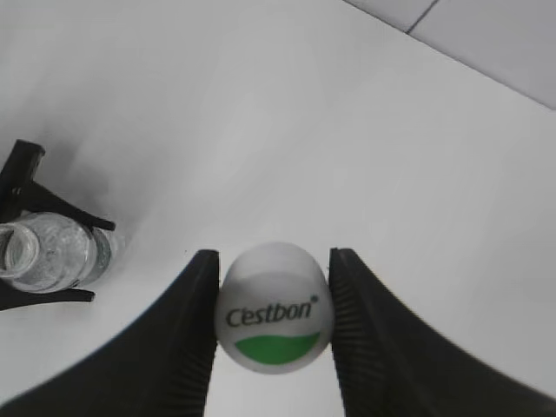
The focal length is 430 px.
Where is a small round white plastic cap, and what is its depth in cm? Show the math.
Location: (275, 306)
Edges: (274, 242), (274, 373)
Size in pixels = 373 − 242 = 131 px
Physical size ≈ 3.3 cm
Depth = focal length × physical size ÷ size in pixels = 430 × 3.3 ÷ 131 = 10.8 cm
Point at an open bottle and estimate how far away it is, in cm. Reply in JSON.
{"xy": [48, 254], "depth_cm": 29.5}
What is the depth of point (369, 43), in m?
0.47
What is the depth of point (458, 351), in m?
0.07
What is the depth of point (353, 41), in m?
0.47
